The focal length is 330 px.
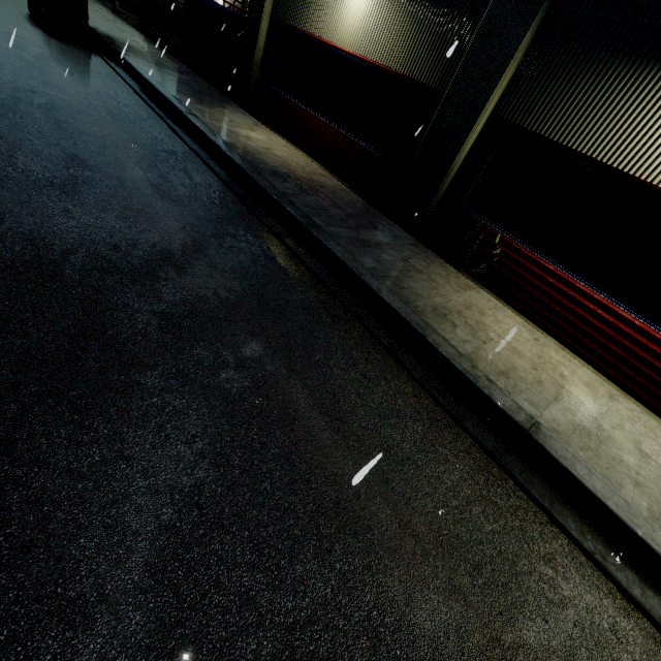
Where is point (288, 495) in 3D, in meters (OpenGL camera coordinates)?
(-0.28, -1.12, -2.25)

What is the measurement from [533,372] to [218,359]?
4019 mm

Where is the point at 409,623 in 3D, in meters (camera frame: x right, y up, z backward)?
(0.47, -1.73, -1.96)

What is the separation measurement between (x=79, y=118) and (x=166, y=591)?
7.34m

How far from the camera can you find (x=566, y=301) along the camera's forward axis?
577 centimetres

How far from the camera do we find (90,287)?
296 centimetres

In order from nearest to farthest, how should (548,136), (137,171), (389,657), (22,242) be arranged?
(389,657) < (22,242) < (137,171) < (548,136)

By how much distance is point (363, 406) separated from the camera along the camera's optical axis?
314 centimetres

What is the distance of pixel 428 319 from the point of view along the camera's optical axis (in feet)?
14.5

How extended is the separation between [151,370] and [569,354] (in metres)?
6.35

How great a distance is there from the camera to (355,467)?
2.61m

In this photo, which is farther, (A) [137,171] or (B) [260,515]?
(A) [137,171]

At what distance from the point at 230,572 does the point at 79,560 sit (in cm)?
74

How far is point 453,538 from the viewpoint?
8.11 feet

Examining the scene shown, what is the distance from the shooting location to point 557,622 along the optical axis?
229 cm

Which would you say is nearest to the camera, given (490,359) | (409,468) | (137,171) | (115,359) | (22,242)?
(115,359)

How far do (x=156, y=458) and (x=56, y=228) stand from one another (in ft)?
9.22

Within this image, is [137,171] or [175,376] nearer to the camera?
[175,376]

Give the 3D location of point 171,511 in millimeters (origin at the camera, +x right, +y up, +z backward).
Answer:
(-923, -1055, -1924)

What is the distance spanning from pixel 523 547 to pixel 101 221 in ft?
17.1

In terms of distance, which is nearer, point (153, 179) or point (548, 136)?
point (153, 179)

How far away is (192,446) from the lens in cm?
225

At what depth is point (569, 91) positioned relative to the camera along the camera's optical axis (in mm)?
5266
